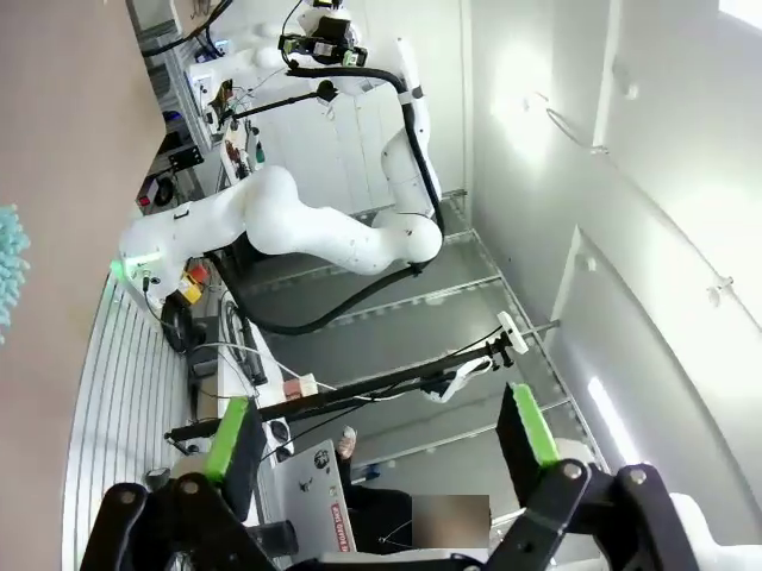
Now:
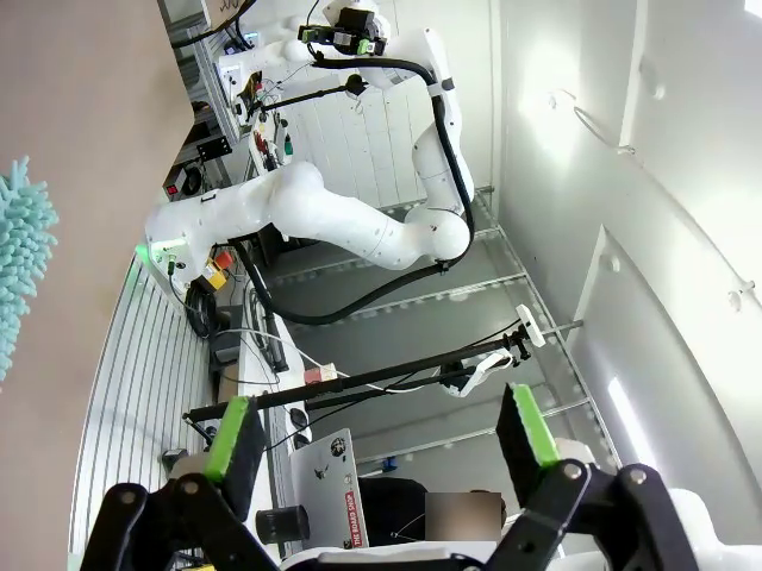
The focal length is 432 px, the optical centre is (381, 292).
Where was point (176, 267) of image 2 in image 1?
[151, 282]
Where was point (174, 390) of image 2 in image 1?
[154, 409]
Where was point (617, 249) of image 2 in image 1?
[592, 248]
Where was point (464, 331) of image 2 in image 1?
[442, 335]
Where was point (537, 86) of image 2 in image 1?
[509, 88]
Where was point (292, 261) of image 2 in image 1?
[266, 269]
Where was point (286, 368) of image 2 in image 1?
[265, 380]
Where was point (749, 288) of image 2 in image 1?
[727, 284]
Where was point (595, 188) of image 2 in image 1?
[569, 189]
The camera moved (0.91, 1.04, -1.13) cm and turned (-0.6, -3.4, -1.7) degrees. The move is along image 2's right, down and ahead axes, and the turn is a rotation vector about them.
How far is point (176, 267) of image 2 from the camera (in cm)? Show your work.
In image 1: (151, 282)
Lens distortion: too large to triangulate
Estimated depth ≈ 88.5 cm
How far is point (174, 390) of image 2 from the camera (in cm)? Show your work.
In image 1: (154, 409)
Lens distortion: too large to triangulate
Estimated depth ≈ 81.9 cm
